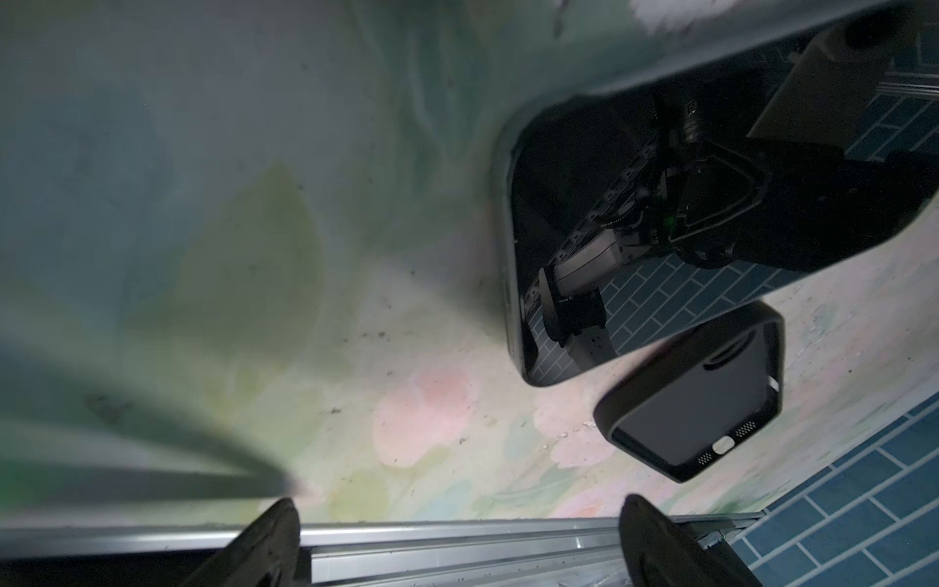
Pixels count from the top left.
Q1. How much does the wrist need to advance for the fingertips to be even with the black case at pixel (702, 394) (millimeters)?
A1. 66

Q2. In the left-right direction, how far is the black case from the fingers (millimeters)?
A2. 122 to the right

